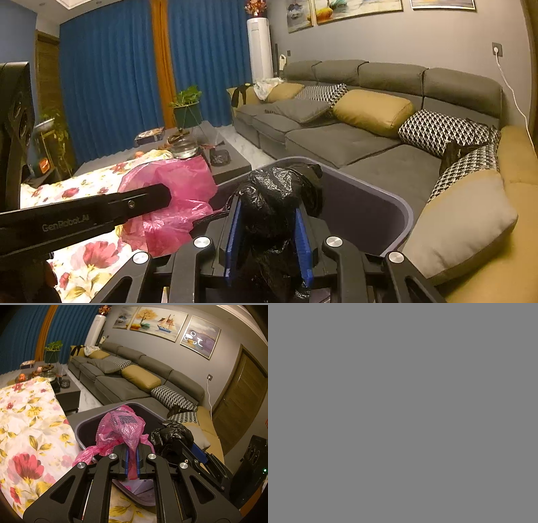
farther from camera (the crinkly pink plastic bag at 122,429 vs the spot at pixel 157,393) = The spot at pixel 157,393.
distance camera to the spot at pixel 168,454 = 0.15 m.
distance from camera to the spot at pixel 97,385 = 1.31 m.
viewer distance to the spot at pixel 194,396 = 1.35 m.
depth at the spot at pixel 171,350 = 1.52 m.
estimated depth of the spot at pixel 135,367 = 1.61 m.
